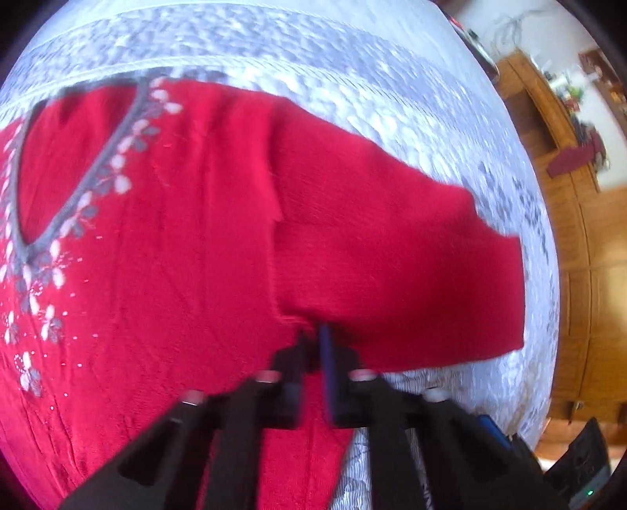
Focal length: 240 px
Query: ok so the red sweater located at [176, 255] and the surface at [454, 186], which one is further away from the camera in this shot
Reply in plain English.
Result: Between the red sweater located at [176, 255] and the surface at [454, 186], the more distant from the lens is the surface at [454, 186].
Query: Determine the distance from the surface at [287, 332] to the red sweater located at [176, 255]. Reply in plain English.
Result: Measured point to point, the surface at [287, 332] and the red sweater located at [176, 255] are 7.9 centimetres apart.
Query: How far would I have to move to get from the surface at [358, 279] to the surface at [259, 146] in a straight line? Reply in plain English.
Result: A string stretched from the surface at [358, 279] to the surface at [259, 146] would measure 10.7 centimetres.
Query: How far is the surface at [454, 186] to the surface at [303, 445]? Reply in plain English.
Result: The 3D distance between the surface at [454, 186] and the surface at [303, 445] comes to 23.9 centimetres.
